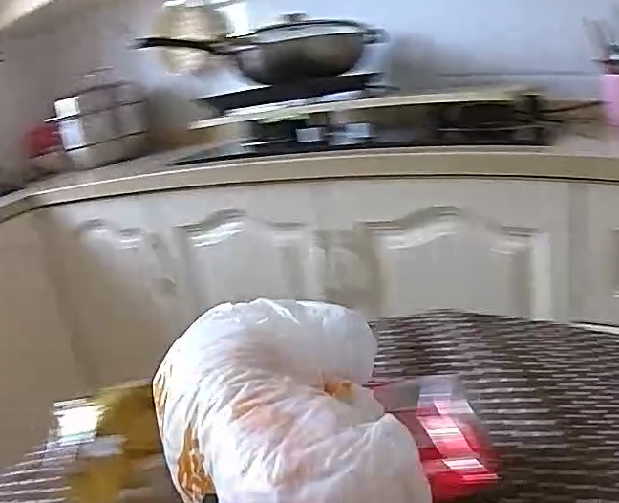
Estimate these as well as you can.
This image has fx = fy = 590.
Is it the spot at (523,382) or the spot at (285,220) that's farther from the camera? The spot at (285,220).
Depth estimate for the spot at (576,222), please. 802 mm.
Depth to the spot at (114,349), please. 1443 mm.
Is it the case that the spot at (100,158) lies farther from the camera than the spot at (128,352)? Yes.
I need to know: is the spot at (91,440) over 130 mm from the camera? Yes.
